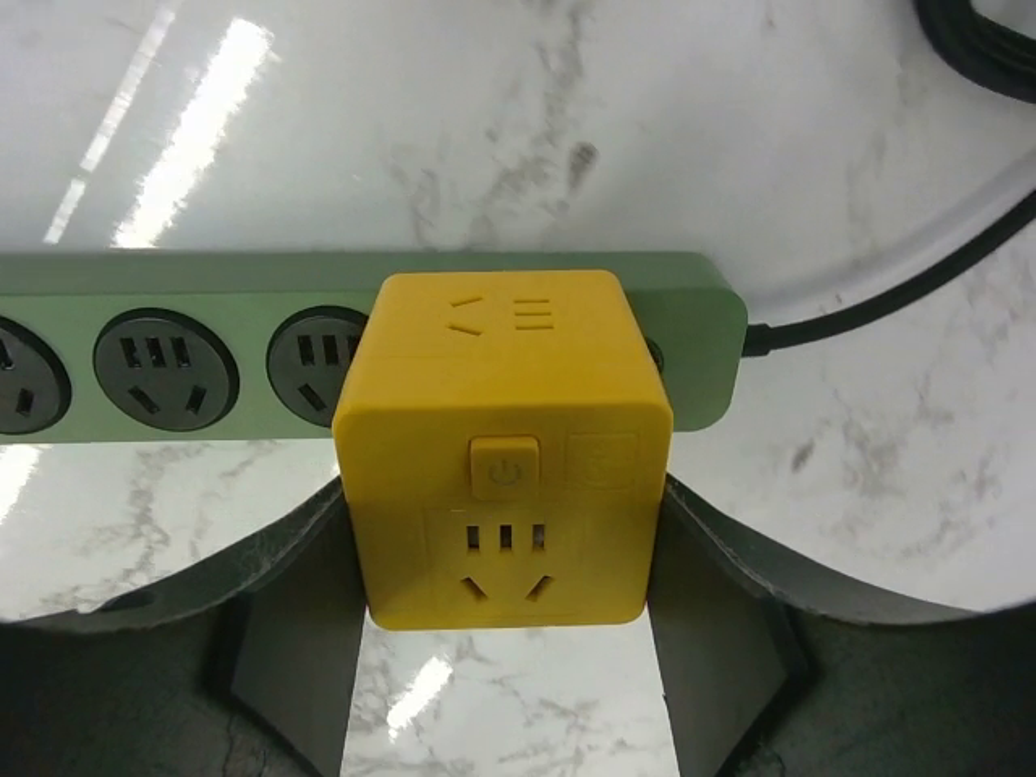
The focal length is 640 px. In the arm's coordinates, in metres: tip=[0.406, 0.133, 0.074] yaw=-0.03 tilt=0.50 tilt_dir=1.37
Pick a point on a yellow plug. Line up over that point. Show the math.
Yellow plug: at (502, 428)
Spot straight below the gripper: (507, 478)
Error right in the picture: about -0.003 m
Error up in the picture: about 0.028 m
Picture right, in the arm's axes = (cos(yaw), sin(yaw)) = (cos(-0.03), sin(-0.03)) = (1.000, -0.030)
Picture up, in the arm's axes = (-sin(yaw), cos(yaw)) = (0.030, 1.000)
Move = error right * picture right + error up * picture up = -0.003 * (1.000, -0.030) + 0.028 * (0.030, 1.000) = (-0.002, 0.028) m
Target = tip + move = (0.406, 0.133) + (-0.002, 0.028) = (0.404, 0.161) m
Length of the move = sqrt((-0.002)^2 + 0.028^2) = 0.028 m
Already lined up (within 0.02 m)? 0.028 >= 0.02, so no
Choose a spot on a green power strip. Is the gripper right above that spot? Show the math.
Green power strip: at (59, 295)
Spot straight below the gripper: (507, 478)
Error right in the picture: about -0.110 m
Error up in the picture: about 0.040 m
Picture right, in the arm's axes = (cos(yaw), sin(yaw)) = (cos(-0.03), sin(-0.03)) = (1.000, -0.030)
Picture up, in the arm's axes = (-sin(yaw), cos(yaw)) = (0.030, 1.000)
Move = error right * picture right + error up * picture up = -0.110 * (1.000, -0.030) + 0.040 * (0.030, 1.000) = (-0.109, 0.043) m
Target = tip + move = (0.406, 0.133) + (-0.109, 0.043) = (0.297, 0.176) m
Length of the move = sqrt((-0.109)^2 + 0.043^2) = 0.117 m
Lined up (within 0.02 m)? 0.117 >= 0.02, so no
